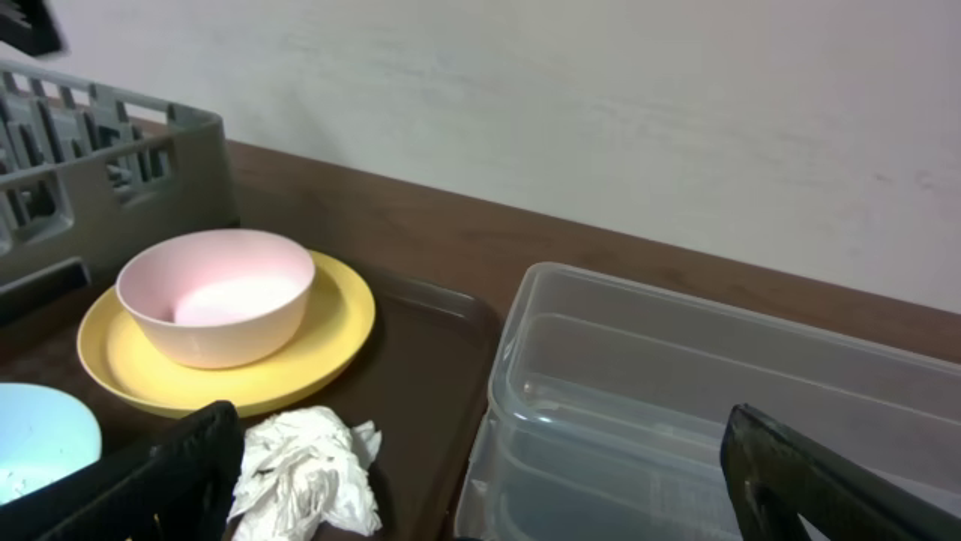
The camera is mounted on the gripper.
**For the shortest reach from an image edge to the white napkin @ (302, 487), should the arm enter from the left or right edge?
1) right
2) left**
2

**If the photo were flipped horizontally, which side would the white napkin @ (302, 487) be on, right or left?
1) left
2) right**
2

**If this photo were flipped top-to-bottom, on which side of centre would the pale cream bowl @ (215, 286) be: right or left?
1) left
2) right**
1

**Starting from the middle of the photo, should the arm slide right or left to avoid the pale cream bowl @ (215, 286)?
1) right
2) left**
1

